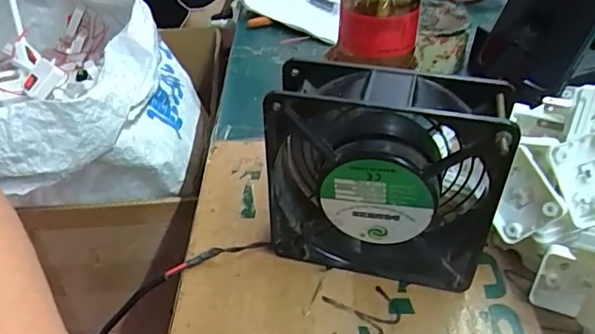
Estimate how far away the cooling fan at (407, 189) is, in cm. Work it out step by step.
Endpoints: (265, 144), (519, 144)
Physical span ≈ 14.4 cm
Span in the image = 519 - 265 = 254 px
Focal length ≈ 500 px
Distance from the camera = focal length · physical span / span in the image = 500 · 14.4 / 254 = 28.3 cm
